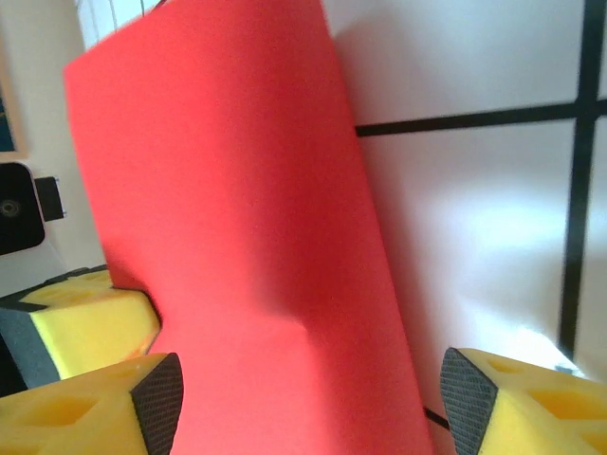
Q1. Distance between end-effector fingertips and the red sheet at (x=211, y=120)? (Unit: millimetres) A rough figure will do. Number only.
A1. 73

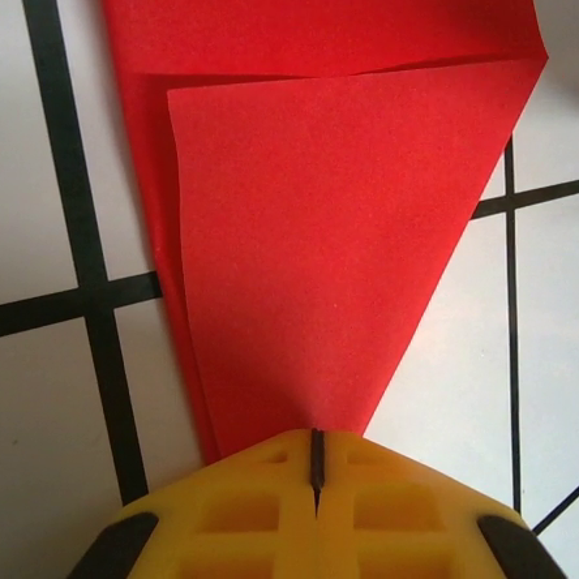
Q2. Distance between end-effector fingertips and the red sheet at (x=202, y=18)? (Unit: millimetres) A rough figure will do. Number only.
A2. 75

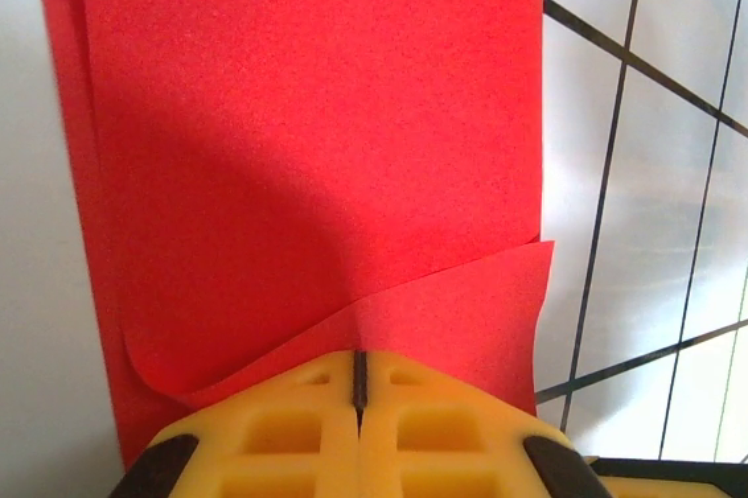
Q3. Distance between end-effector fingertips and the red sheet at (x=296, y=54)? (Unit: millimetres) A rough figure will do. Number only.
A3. 57

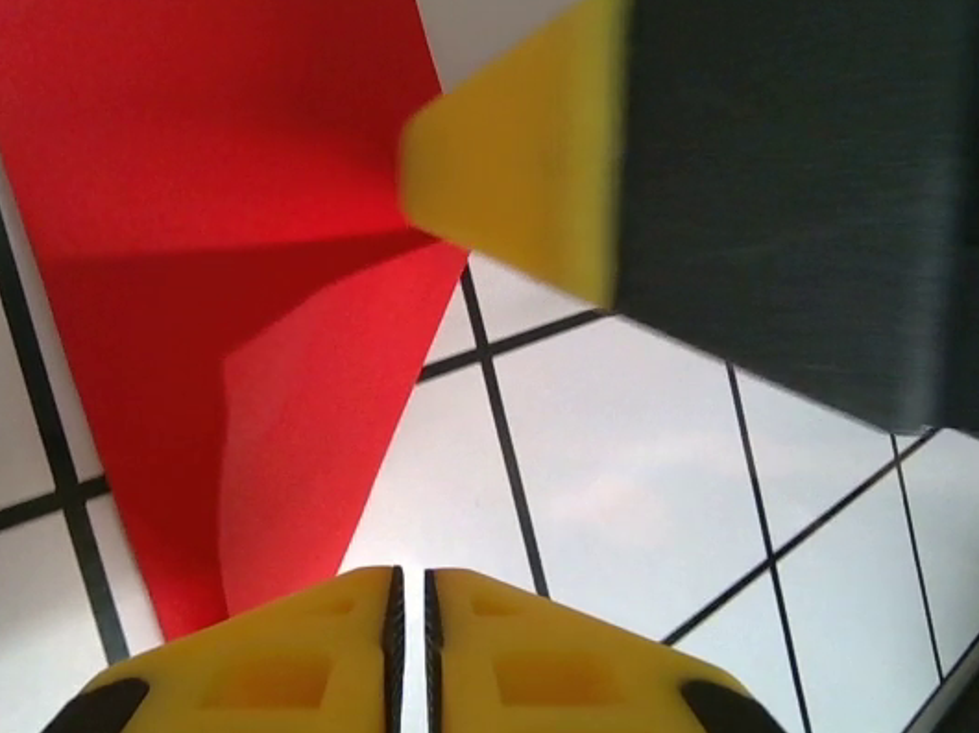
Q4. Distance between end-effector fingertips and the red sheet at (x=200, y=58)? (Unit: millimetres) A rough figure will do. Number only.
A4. 115

